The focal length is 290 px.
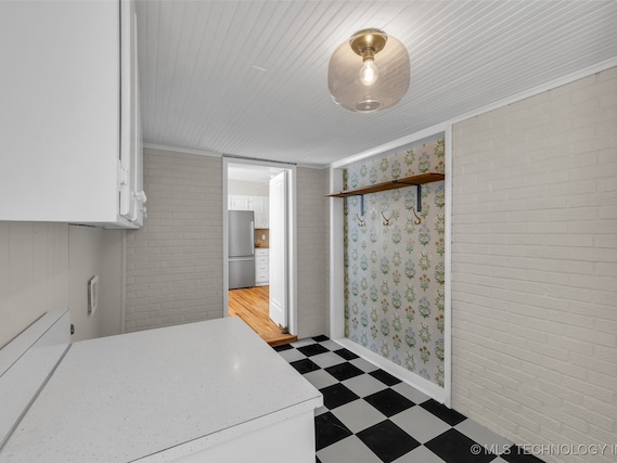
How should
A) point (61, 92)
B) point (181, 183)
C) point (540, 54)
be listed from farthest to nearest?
point (181, 183)
point (540, 54)
point (61, 92)

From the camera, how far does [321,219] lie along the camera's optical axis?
12.5 feet

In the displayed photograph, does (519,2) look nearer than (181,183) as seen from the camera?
Yes

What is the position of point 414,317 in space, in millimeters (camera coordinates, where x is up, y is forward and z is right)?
(-792, 2674, 984)

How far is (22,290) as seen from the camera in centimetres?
96

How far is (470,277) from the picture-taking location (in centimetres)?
203

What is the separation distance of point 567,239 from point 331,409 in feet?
6.40

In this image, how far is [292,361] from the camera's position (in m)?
3.08

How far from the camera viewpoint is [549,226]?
63.5 inches

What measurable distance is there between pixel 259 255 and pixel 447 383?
16.9 feet

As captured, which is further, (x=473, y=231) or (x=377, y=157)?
(x=377, y=157)

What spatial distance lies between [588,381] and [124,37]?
7.95ft

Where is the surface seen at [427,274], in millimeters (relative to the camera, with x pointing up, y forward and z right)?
(-382, 2538, 1050)

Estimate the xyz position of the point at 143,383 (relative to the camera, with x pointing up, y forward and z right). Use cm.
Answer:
(-50, 100, -54)

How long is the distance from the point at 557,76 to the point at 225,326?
2.24m

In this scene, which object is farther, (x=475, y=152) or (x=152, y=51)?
(x=475, y=152)

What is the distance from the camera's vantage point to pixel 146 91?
1819 millimetres

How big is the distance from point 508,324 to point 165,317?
9.67ft

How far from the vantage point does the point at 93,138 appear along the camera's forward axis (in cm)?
62

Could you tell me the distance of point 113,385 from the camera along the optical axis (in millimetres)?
989

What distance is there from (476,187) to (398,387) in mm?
1806

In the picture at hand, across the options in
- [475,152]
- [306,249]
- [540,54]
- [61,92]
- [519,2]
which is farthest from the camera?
[306,249]

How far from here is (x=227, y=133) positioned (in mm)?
2590
